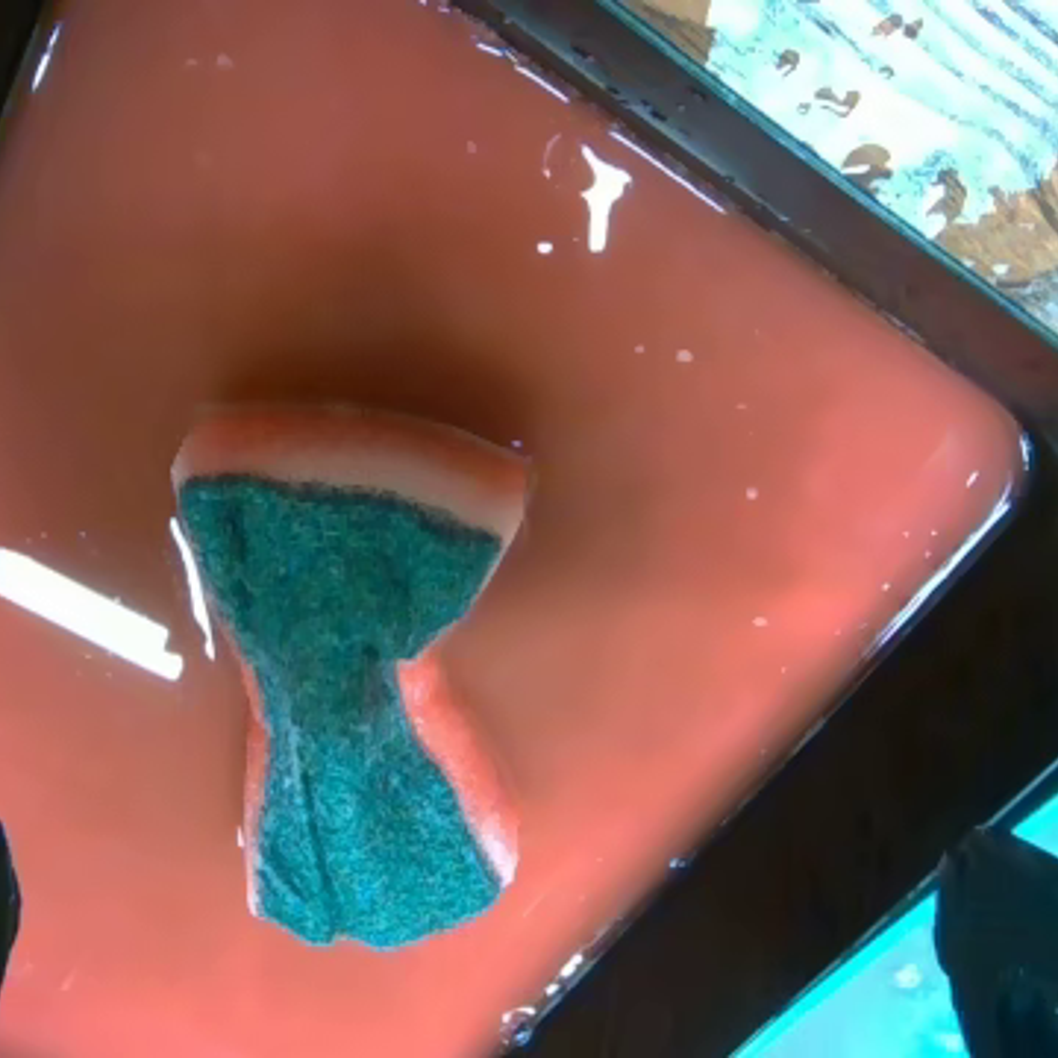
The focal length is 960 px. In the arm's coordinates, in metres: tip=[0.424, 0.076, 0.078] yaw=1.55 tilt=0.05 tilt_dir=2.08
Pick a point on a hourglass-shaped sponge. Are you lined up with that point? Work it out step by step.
Hourglass-shaped sponge: pixel (345, 706)
Where the gripper would land: (459, 605)
Error right in the picture ≈ -0.019 m
Error up in the picture ≈ -0.018 m
Picture right, in the arm's axes = (cos(yaw), sin(yaw)) = (cos(1.55), sin(1.55)) = (0.021, 1.000)
Picture up, in the arm's axes = (-sin(yaw), cos(yaw)) = (-1.000, 0.021)
Move = error right × picture right + error up × picture up = -0.019 × (0.021, 1.000) + (-0.018) × (-1.000, 0.021) = (0.018, -0.019) m
New position = tip + move = (0.424, 0.076) + (0.018, -0.019) = (0.442, 0.057) m
Distance to move = √(0.018² + (-0.019)²) = 0.026 m
Lined up (within 0.02 m)? 0.026 ≥ 0.02, so no
